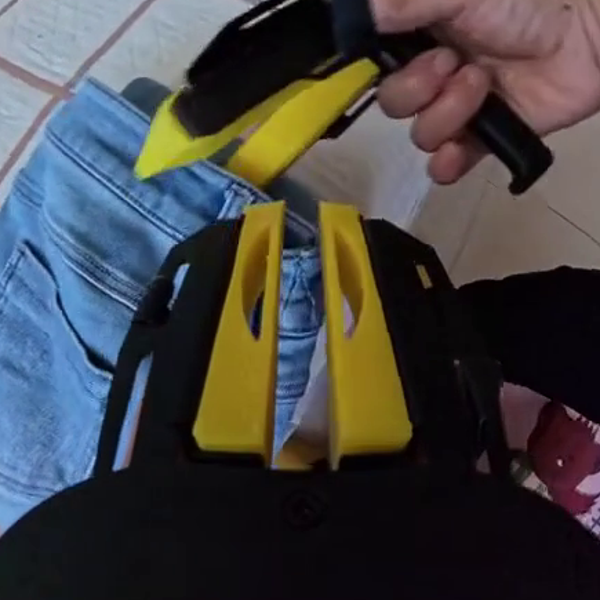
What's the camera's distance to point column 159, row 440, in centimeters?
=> roughly 6.7 centimeters
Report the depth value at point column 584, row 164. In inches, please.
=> roughly 44.5 inches
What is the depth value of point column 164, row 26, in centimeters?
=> roughly 34.5 centimeters
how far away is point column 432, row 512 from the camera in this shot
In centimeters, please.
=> roughly 5.4 centimeters
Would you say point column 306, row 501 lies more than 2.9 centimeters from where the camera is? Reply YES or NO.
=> YES
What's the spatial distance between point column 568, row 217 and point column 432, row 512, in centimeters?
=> roughly 140.9 centimeters
